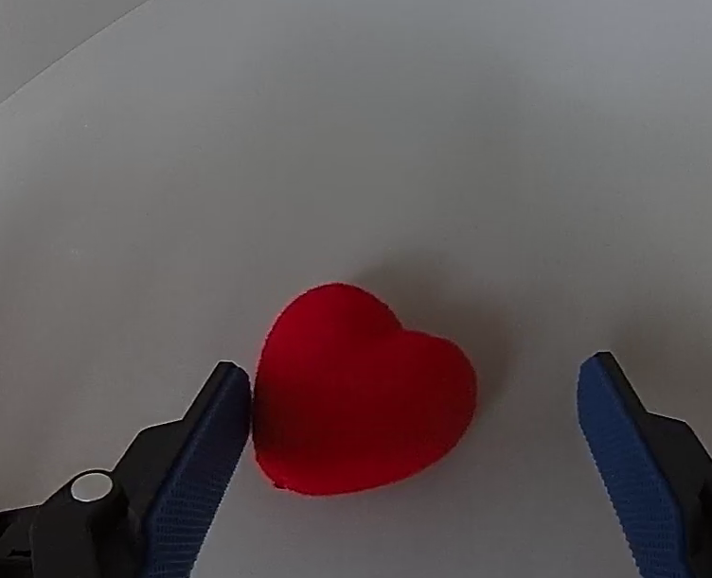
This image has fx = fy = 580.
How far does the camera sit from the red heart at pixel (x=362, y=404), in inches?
Somewhere near 4.5 inches.
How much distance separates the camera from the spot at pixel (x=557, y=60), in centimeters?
19.4 centimeters, roughly.
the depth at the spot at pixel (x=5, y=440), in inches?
Estimated at 5.8 inches.
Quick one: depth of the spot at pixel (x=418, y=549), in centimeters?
Approximately 11.7 centimeters.
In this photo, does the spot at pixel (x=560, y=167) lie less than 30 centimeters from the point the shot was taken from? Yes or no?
Yes
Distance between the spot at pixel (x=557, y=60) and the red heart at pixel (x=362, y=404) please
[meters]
Somewhere around 0.152 meters.
